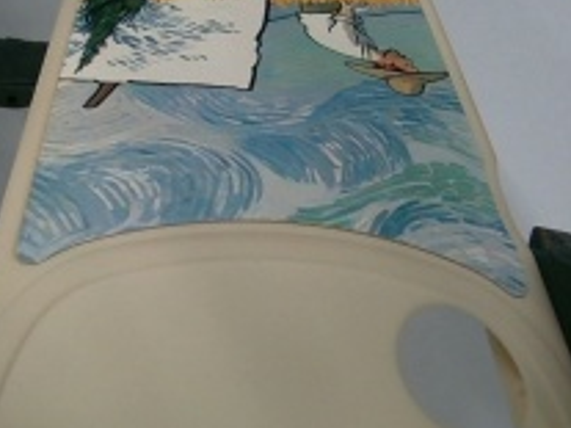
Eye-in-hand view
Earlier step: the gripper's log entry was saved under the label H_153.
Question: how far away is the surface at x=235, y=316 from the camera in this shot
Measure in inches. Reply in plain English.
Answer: Maybe 2.8 inches.

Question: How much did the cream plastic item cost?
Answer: Can't tell from the photo.

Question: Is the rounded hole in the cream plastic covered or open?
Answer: It is open, with the grey background showing through.

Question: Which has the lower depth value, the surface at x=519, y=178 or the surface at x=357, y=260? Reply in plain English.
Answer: Closer: the surface at x=357, y=260

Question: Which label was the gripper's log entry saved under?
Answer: The log entry was saved under the label H_153.

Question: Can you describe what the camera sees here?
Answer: A cream plastic object with a rounded hole fills most of the view, and it has a panel printed with swirling blue and green brushstrokes. Part of a cartoon-like drawing, including a hat, shows near the top of the panel. Dark parts show at the left and right edges against a pale grey background.

